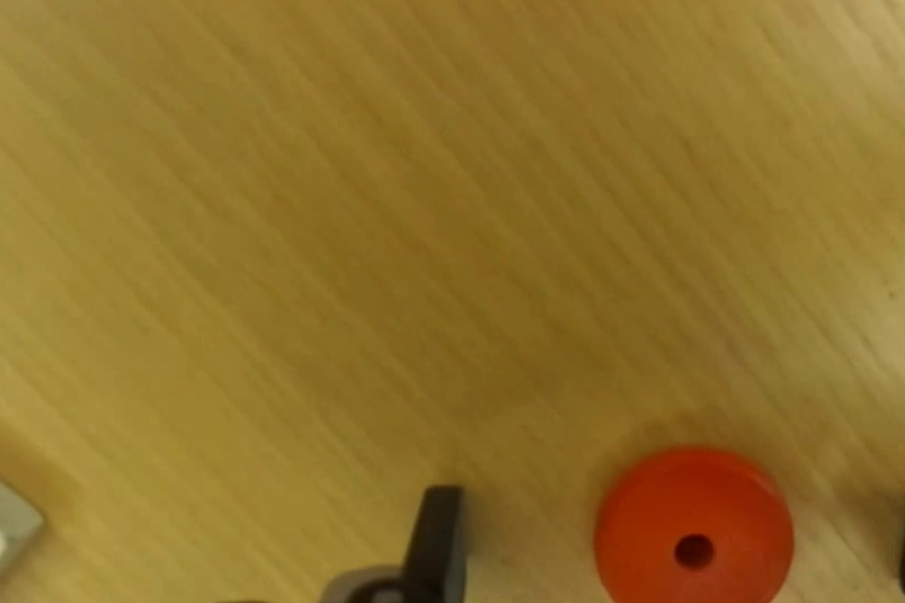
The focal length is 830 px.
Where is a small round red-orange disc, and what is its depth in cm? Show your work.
Position in the image: (695, 525)
Endpoints: (595, 542), (792, 542)
Span in the image = 792 - 595 = 197 px
Real span ~ 3.6 cm
Distance = focal length * real span / span in the image = 830 * 3.6 / 197 = 15.2 cm
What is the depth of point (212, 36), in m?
0.141
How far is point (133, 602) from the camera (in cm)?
17.1
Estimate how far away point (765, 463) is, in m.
0.158
